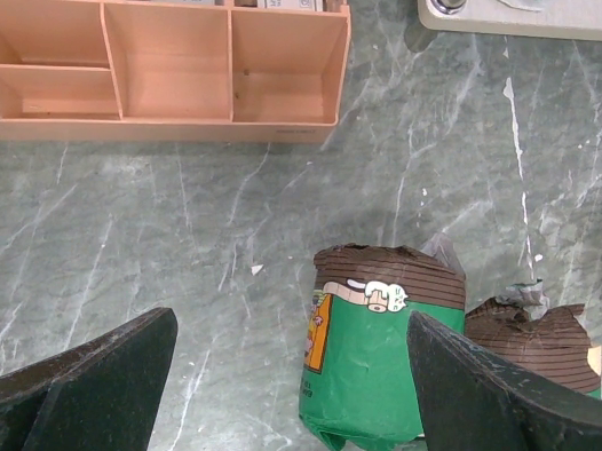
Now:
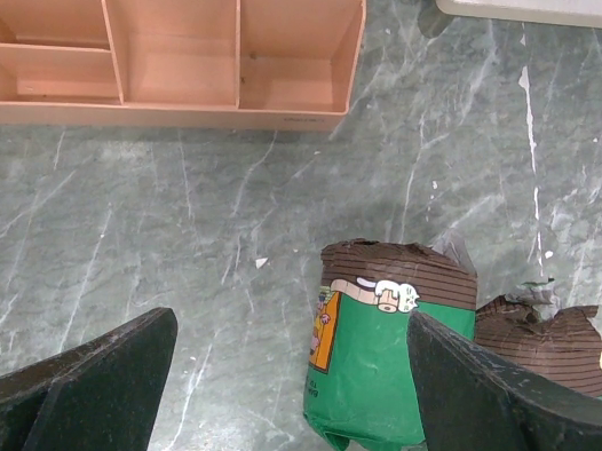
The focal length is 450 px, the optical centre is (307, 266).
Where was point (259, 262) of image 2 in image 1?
[254, 269]
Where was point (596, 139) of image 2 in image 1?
[581, 145]
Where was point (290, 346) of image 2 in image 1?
[286, 350]
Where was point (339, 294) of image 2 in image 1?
[331, 296]
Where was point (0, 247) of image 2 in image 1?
[5, 258]
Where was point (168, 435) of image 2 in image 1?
[168, 440]
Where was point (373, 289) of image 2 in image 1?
[363, 290]
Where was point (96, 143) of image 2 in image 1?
[97, 157]
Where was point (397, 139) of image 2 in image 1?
[387, 148]
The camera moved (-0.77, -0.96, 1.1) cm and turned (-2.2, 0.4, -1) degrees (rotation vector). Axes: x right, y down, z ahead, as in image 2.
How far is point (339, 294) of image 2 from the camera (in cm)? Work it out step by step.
Match in image 1: (331, 296)
Lens distortion: small
Corrected for the turn = (331, 296) rotated by (2.2, -0.4, 1) degrees = (327, 279)
Disparity in y = 279 − 294 = -15 px
Pixels from centre = 279 − 266 = 13 px
Depth = (focal length × move down − pixels from centre × move ahead) ÷ disparity = (450 × (-0.96) − 13 × 1.1) ÷ (-15) = (-432 − 14.3) ÷ (-15) = -446.3 ÷ (-15) = 29.8 cm
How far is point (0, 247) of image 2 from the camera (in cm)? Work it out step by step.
Match in image 1: (5, 258)
Lens distortion: small
Corrected for the turn = (5, 258) rotated by (2.2, -0.4, 1) degrees = (0, 235)
Disparity in y = 235 − 247 = -12 px
Pixels from centre = 235 − 266 = -31 px
Depth = (focal length × move down − pixels from centre × move ahead) ÷ disparity = (450 × (-0.96) − (-31) × 1.1) ÷ (-12) = (-432 − (-34.1)) ÷ (-12) = -397.9 ÷ (-12) = 33.2 cm
